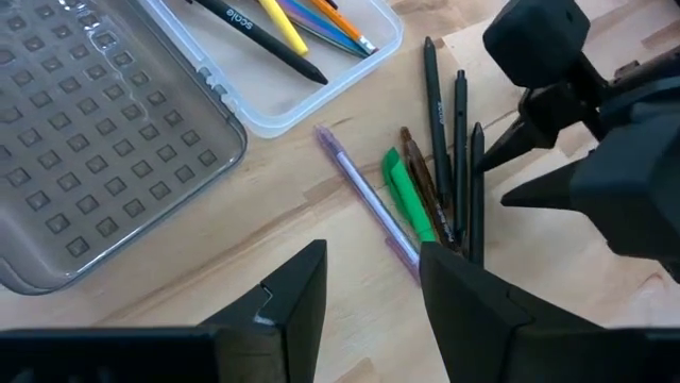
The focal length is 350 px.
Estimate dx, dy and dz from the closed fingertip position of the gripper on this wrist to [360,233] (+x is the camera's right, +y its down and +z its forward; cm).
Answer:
(0.2, 0.7, 12.4)

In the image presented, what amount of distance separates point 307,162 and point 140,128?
0.348 feet

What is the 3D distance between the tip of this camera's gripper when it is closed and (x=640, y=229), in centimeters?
11.4

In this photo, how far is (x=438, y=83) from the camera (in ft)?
0.90

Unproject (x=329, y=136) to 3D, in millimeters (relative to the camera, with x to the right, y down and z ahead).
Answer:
(-9, -41, 241)

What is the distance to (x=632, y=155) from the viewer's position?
0.463 feet

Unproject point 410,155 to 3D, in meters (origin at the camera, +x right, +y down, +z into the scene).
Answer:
(0.050, -0.029, 0.253)

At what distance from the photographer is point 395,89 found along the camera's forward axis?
0.27 meters

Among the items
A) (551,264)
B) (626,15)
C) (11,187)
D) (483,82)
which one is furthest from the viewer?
(626,15)

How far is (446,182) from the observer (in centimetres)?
25.4

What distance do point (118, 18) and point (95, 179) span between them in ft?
0.36

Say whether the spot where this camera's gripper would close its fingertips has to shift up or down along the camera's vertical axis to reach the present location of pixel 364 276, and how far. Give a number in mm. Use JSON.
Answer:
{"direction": "down", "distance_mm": 34}

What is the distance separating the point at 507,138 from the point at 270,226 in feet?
0.54

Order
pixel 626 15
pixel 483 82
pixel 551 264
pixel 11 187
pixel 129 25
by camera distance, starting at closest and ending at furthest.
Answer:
pixel 11 187 → pixel 129 25 → pixel 551 264 → pixel 483 82 → pixel 626 15

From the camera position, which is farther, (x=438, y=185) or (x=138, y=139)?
(x=438, y=185)

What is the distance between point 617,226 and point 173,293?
224 mm

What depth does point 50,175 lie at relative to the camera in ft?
0.64

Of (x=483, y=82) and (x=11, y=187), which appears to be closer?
(x=11, y=187)

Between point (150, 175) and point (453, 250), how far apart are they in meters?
0.21

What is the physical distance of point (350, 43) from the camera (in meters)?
0.26

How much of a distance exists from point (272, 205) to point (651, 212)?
18.8 cm

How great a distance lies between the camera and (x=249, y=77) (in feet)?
0.78

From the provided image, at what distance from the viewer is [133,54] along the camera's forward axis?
22.2 centimetres

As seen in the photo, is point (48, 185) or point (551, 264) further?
point (551, 264)

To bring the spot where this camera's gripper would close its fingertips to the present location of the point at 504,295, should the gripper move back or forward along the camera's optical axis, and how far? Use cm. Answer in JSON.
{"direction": "back", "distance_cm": 4.0}

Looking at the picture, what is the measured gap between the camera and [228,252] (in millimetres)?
209

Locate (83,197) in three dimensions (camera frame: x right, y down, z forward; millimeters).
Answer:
(-149, 1, 195)
